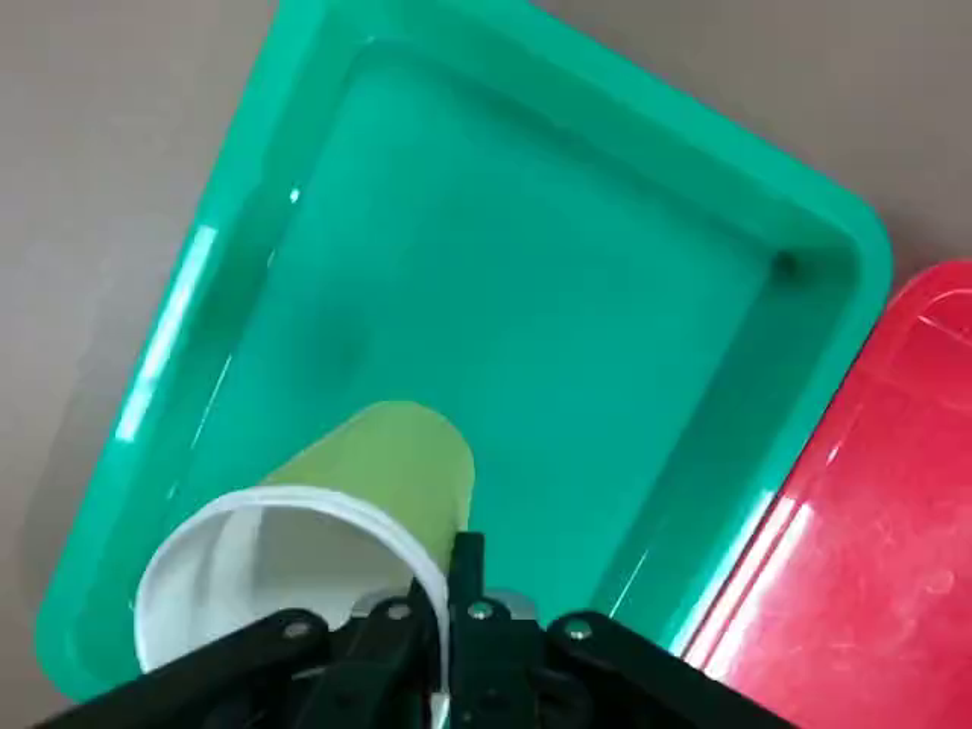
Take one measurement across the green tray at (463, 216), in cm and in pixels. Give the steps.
Physical span ≈ 25.3 cm
Edges: (167, 296), (748, 530)
Apparent span = √((748 - 167)² + (530 - 296)²) = 626 px
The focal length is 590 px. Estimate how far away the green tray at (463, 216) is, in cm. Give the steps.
Depth = focal length · physical span / apparent span = 590 · 25.3 / 626 = 23.8 cm
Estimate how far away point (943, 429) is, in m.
0.29
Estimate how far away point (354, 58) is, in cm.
23.4
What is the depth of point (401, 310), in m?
0.26
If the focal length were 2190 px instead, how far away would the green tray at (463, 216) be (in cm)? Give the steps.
Depth = focal length · physical span / apparent span = 2190 · 25.3 / 626 = 88.5 cm
